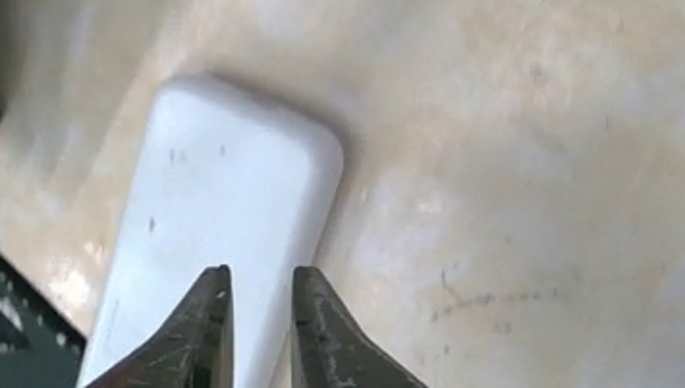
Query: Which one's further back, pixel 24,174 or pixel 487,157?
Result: pixel 24,174
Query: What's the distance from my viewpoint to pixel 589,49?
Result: about 0.188 meters
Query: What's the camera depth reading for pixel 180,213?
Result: about 0.217 meters
